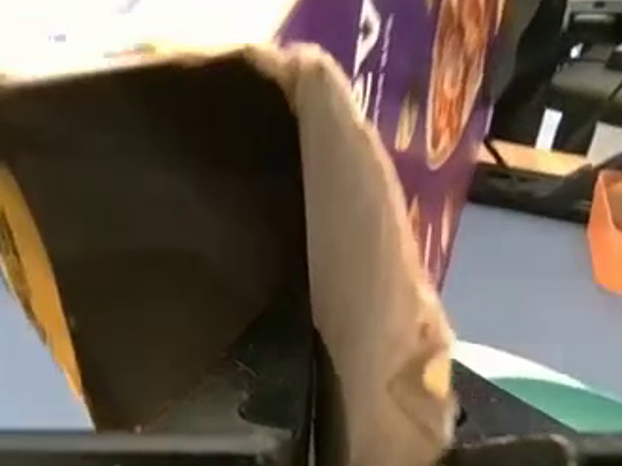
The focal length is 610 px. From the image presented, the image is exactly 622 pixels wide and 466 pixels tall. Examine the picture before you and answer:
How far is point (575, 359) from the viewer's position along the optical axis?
55.5 cm

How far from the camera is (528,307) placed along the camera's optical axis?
0.611 metres

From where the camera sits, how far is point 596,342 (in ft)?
1.897

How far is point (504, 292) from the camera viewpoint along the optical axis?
2.060 ft

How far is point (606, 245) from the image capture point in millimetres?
641

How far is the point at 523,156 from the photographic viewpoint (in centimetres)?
89.4

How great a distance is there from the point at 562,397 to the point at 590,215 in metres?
0.339

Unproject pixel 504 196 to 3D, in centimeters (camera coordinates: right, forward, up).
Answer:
(23.8, 77.3, 4.6)

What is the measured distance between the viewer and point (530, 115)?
1081mm

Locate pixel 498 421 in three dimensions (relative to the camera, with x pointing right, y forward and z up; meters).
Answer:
(0.020, 0.067, -0.020)

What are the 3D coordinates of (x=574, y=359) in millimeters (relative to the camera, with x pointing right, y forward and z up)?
(229, 555, -111)

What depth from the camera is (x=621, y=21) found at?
364 millimetres

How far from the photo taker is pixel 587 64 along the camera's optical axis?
43.05 inches
